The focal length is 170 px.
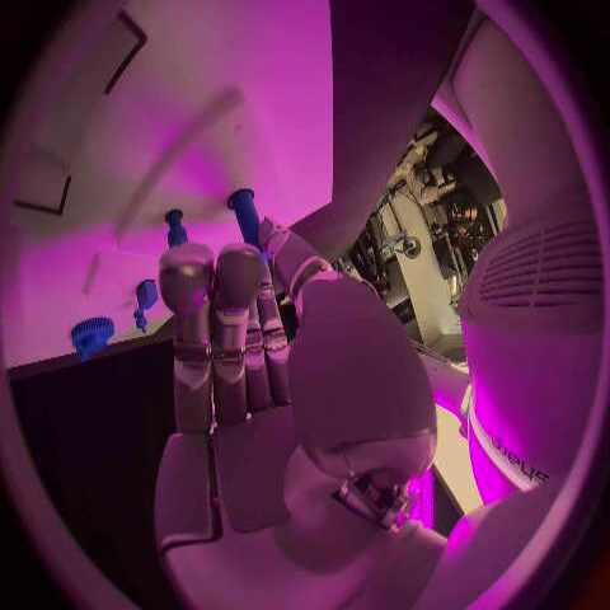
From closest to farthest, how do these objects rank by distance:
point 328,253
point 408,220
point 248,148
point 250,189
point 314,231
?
1. point 248,148
2. point 250,189
3. point 314,231
4. point 328,253
5. point 408,220

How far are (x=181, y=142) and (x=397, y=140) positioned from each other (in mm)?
200

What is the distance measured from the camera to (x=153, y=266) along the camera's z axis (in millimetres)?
118

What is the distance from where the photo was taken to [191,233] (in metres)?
0.12

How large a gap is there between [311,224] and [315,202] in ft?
0.18

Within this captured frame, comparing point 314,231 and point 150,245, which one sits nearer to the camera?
point 150,245

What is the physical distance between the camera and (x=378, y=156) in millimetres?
157

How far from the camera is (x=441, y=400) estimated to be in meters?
0.33

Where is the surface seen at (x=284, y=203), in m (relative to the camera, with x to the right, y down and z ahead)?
(-0.017, -0.083, 0.163)

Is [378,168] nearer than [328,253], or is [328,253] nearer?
[378,168]

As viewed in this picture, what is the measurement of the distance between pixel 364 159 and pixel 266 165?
0.11m

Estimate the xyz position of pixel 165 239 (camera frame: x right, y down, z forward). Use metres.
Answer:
(-0.103, -0.040, 0.103)

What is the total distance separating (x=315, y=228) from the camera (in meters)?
0.27

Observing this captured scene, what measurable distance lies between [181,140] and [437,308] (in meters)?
3.48

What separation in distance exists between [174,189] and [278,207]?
0.348 feet

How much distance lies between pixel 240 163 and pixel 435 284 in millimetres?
3326

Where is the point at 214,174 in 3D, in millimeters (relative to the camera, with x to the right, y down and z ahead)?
(-54, -64, 86)

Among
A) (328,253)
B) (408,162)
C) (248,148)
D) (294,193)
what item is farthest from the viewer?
(408,162)

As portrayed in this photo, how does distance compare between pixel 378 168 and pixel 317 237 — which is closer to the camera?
pixel 378 168

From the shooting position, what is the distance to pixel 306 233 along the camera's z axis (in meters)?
0.27

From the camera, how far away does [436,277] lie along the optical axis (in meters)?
2.39

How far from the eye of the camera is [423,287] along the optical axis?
8.129ft

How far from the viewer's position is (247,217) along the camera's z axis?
0.11 m
